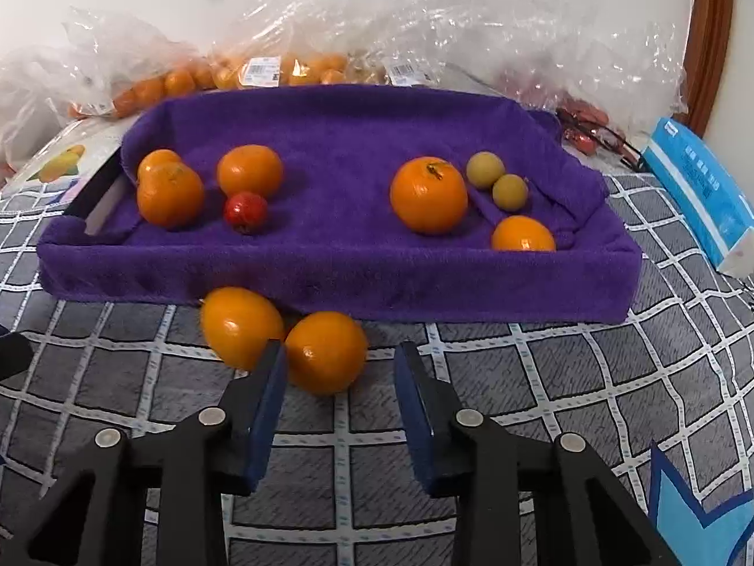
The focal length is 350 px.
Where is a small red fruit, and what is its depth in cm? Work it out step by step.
Pixel: (246, 212)
Endpoints: (239, 230), (252, 192)
Size in pixels = √((252 - 239)² + (230 - 192)²) = 40 px
Physical size ≈ 2.1 cm
Distance = focal length × physical size / size in pixels = 350 × 2.1 / 40 = 18.4 cm
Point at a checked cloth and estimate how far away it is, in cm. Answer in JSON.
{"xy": [535, 387], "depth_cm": 13.0}
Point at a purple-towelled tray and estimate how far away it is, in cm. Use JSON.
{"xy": [334, 272], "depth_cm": 14.1}
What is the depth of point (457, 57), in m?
0.289
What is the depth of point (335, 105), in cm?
28.4
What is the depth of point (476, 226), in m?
0.196
